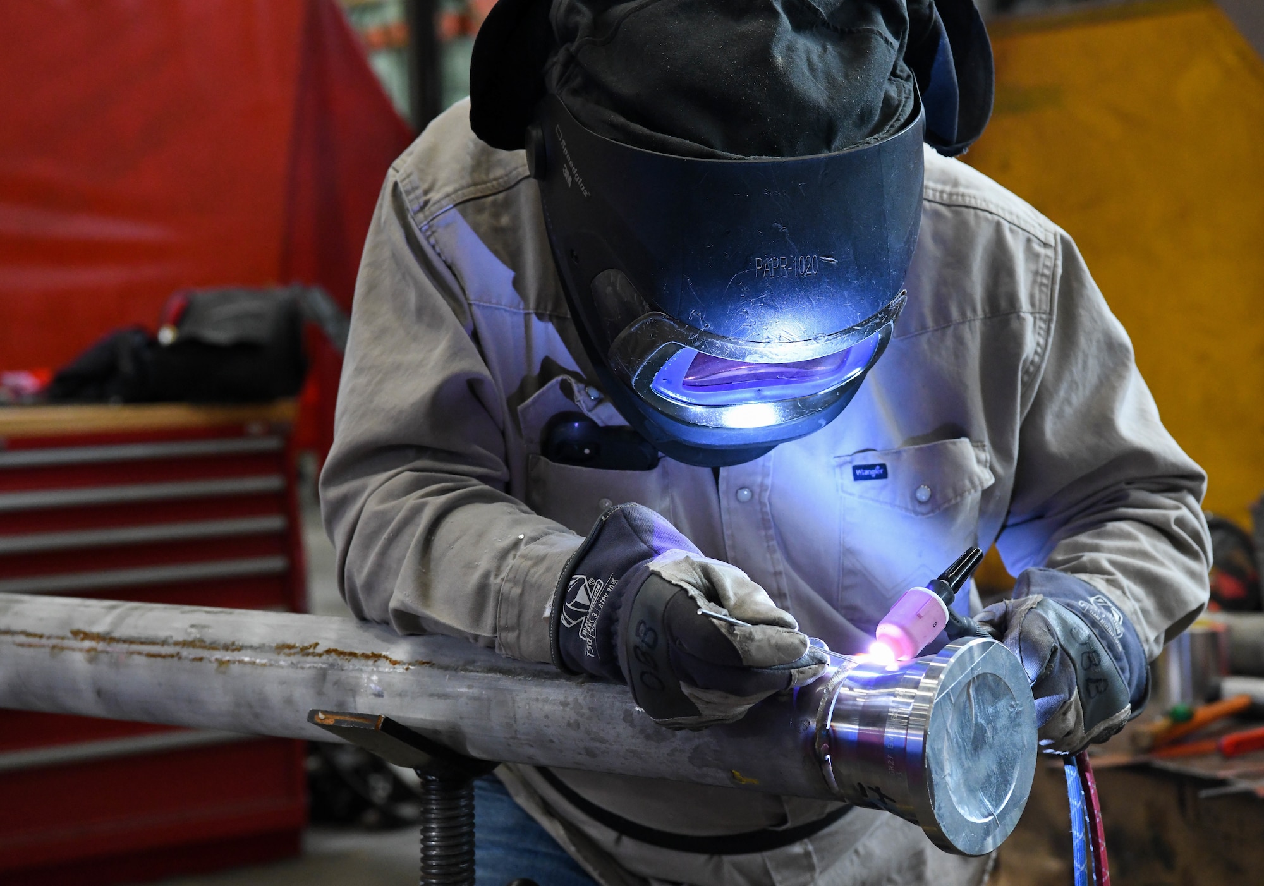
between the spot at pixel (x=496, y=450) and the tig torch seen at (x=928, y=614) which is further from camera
The spot at pixel (x=496, y=450).

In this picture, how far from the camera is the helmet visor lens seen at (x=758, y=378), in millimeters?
1282 millimeters.

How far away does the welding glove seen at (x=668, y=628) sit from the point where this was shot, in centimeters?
107.4 centimeters.

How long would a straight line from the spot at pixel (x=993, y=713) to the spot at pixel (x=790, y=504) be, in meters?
0.410 meters.

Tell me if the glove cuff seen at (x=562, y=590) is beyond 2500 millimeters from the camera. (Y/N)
N.

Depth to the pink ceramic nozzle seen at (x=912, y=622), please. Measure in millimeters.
1153 millimeters.

